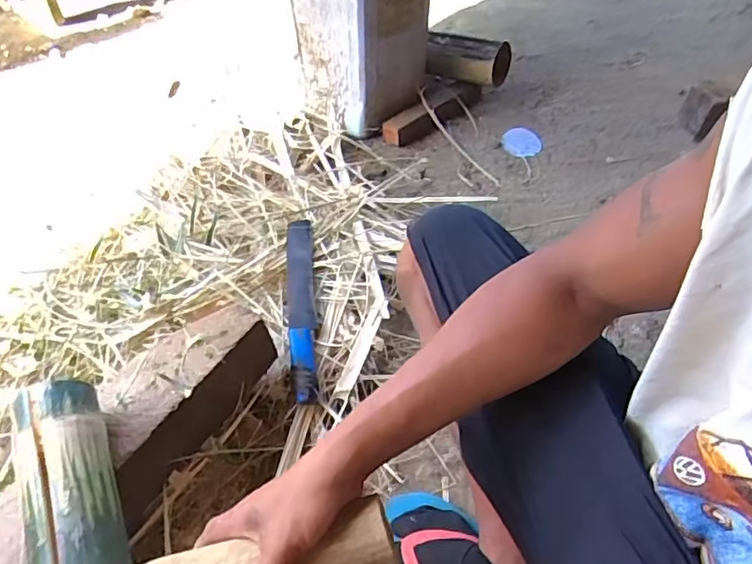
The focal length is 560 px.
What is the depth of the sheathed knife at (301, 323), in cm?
91.3
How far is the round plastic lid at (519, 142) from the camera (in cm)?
131.8
